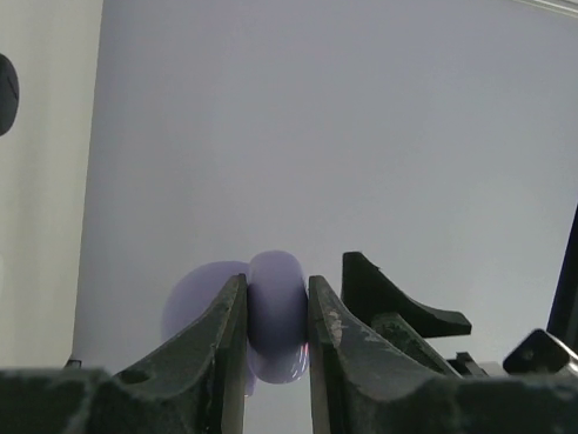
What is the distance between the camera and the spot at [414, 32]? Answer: approximately 779 mm
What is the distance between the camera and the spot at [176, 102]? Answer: approximately 711 mm
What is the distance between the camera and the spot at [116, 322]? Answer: approximately 744 mm
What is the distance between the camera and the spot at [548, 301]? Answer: approximately 940 mm
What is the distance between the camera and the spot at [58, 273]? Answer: approximately 533 mm
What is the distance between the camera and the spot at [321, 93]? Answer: approximately 760 mm
